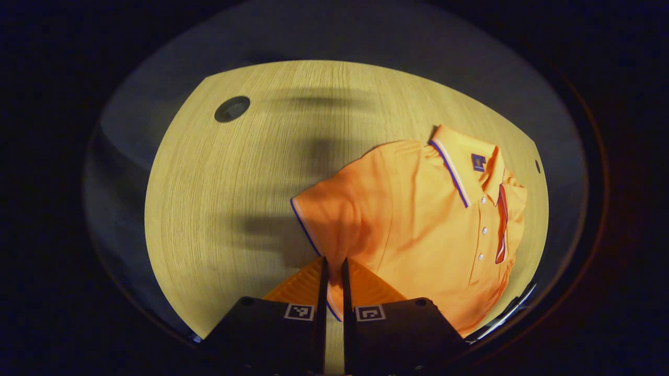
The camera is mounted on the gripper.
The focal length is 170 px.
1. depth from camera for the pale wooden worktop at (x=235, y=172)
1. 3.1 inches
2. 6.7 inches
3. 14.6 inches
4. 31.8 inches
2. 6.7 inches
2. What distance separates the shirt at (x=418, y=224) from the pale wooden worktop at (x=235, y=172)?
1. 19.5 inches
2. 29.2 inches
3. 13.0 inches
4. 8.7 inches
4. 8.7 inches
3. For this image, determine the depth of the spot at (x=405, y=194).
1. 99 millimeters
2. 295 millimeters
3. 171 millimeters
3. 171 millimeters
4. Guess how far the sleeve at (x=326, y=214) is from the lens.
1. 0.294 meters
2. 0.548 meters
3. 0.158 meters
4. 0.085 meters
3. 0.158 meters
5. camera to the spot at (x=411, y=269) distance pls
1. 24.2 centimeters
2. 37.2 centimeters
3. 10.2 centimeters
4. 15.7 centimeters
4. 15.7 centimeters
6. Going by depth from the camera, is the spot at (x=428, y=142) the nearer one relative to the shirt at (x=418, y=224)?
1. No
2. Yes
1. No
